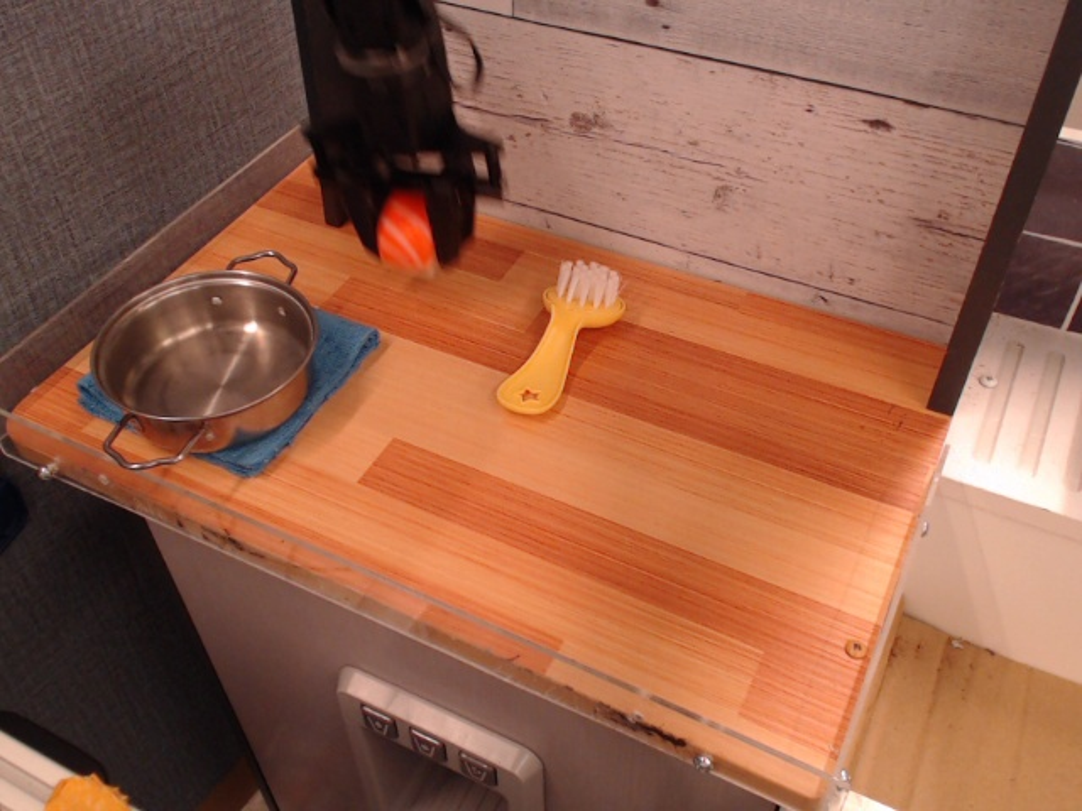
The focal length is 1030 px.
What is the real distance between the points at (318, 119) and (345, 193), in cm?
3.8
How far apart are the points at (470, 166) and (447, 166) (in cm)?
1.3
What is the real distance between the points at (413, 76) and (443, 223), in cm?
7.1
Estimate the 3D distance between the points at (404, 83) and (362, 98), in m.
0.024
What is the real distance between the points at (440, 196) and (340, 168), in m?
0.053
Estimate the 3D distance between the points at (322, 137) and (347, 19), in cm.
7.0
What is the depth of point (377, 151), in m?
0.479
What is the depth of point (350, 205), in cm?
50.6
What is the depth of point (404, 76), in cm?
45.0
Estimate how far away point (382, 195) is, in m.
0.527
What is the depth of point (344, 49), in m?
0.452
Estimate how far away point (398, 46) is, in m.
0.442
